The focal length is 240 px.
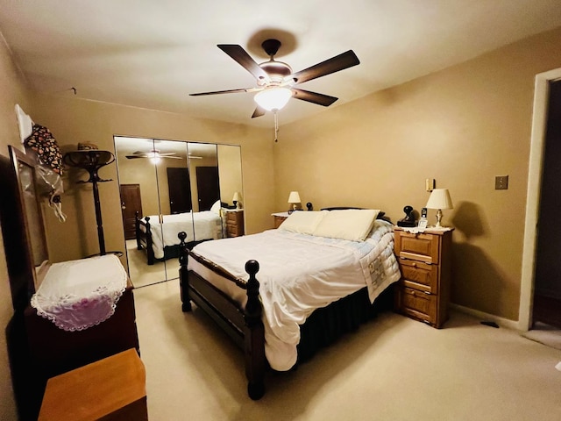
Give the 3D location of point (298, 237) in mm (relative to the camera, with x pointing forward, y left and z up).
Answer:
(3049, -231, -343)

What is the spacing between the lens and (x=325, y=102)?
2199 millimetres

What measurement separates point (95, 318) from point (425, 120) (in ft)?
11.2

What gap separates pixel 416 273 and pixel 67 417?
2.67 m

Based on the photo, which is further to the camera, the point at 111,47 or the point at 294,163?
the point at 294,163

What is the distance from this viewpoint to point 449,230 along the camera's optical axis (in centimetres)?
225

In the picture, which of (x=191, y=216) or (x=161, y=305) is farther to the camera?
(x=191, y=216)

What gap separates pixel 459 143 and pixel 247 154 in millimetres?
3164

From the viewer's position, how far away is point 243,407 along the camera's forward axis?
151 centimetres

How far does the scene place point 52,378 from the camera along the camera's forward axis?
1259 mm

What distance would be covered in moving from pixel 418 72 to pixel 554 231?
243 cm

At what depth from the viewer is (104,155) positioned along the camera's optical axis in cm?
308

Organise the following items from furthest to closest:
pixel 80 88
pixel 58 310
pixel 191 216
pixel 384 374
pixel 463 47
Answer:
pixel 191 216 > pixel 80 88 > pixel 463 47 > pixel 384 374 > pixel 58 310

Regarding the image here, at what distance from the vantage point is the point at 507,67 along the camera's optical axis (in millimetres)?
2104

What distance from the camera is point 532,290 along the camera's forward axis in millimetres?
2119

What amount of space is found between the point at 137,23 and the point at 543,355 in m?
3.90

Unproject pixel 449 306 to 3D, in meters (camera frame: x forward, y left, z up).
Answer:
(2.58, -1.83, -1.04)

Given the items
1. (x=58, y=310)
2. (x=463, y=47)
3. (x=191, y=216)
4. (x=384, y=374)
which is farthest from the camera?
(x=191, y=216)

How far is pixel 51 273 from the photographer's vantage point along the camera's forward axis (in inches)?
70.9

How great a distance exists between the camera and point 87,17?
1.56 metres

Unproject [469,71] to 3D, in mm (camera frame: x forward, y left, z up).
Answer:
(2311, -1838, 1352)

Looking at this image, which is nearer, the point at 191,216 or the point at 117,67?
the point at 117,67

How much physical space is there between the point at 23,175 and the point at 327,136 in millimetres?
3362
